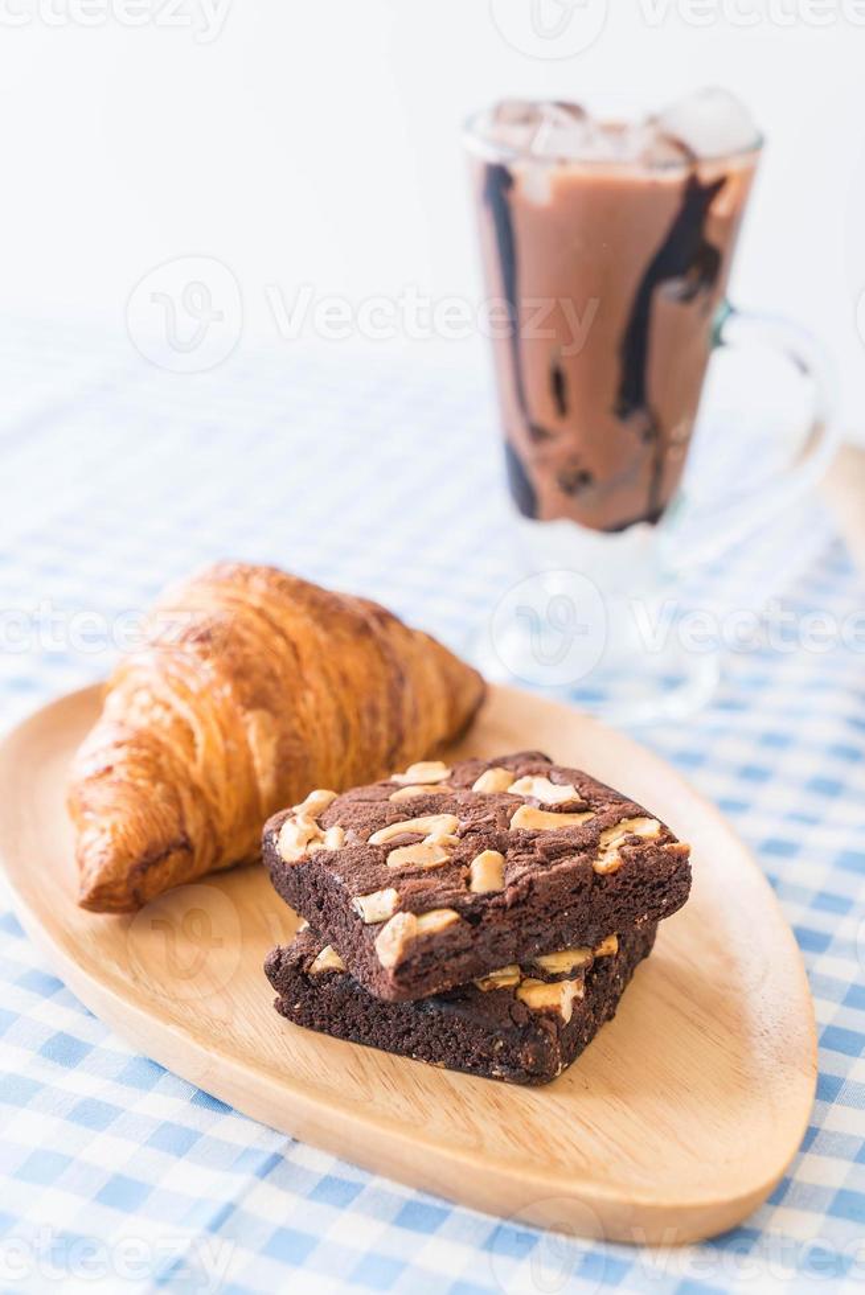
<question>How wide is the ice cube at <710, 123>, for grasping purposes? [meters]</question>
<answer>That'd be about 0.024 m.</answer>
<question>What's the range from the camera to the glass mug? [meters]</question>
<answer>Depth: 0.548 m.</answer>
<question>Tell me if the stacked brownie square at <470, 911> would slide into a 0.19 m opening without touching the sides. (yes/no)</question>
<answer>yes</answer>
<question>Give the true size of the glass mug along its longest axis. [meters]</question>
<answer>Somewhere around 0.146 m.</answer>
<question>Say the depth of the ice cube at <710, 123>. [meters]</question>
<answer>Maybe 0.532 m.</answer>
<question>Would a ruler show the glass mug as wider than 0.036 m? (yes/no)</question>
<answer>yes</answer>
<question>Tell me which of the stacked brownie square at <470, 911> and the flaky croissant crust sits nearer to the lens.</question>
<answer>The stacked brownie square is nearer the lens.</answer>
